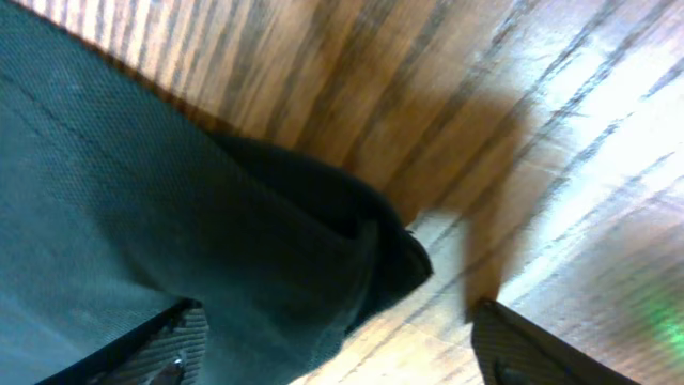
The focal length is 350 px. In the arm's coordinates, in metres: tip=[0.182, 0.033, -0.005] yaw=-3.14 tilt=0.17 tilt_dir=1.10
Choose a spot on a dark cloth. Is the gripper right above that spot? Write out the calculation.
Dark cloth: pixel (160, 214)
Where the gripper would land: (338, 318)
Offset right in the picture ≈ -0.042 m
Offset up in the picture ≈ 0.032 m
Picture right, in the arm's axes = (cos(yaw), sin(yaw)) = (cos(-3.14), sin(-3.14)) = (-1.000, -0.002)
Picture up, in the arm's axes = (-sin(yaw), cos(yaw)) = (0.002, -1.000)
Move = offset right × picture right + offset up × picture up = -0.042 × (-1.000, -0.002) + 0.032 × (0.002, -1.000) = (0.042, -0.032) m
Target = tip + move = (0.182, 0.033) + (0.042, -0.032) = (0.224, 0.001) m
Distance to move = √(0.042² + (-0.032)²) = 0.053 m
Lined up (within 0.02 m)? 0.053 ≥ 0.02, so no
